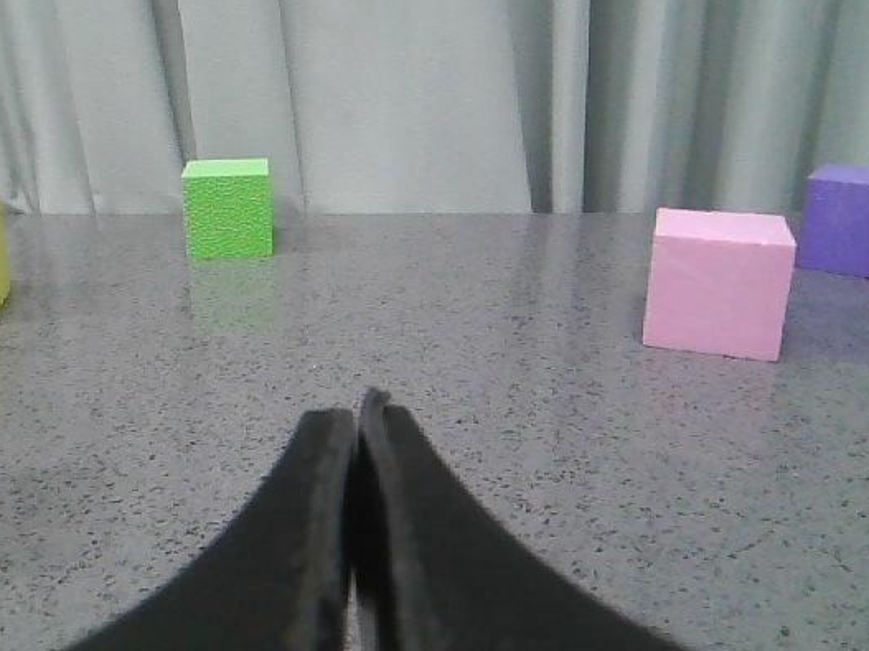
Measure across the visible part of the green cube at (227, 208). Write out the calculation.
Physical size ≈ 6.0 cm
Edges: (185, 209), (271, 207)
Size in the image = √((271 − 185)² + (209 − 207)²) = 86 px
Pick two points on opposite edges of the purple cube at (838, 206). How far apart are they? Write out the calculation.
Physical size ≈ 7.0 cm
Edges: (838, 165), (838, 271)
Size in the image = 271 − 165 = 106 px
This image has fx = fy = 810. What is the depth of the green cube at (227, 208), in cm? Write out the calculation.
Distance from the camera = focal length × physical size ÷ size in the image = 810 × 6.0 ÷ 86 = 56.5 cm
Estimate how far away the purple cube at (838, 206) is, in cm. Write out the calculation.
Distance from the camera = focal length × physical size ÷ size in the image = 810 × 7.0 ÷ 106 = 53.5 cm
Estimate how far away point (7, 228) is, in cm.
67.6
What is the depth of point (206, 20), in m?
0.642
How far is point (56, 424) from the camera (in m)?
0.352
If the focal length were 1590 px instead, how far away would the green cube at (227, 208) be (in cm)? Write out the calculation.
Distance from the camera = focal length × physical size ÷ size in the image = 1590 × 6.0 ÷ 86 = 110.9 cm
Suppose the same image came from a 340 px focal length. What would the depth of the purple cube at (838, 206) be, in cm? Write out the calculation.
Distance from the camera = focal length × physical size ÷ size in the image = 340 × 7.0 ÷ 106 = 22.5 cm
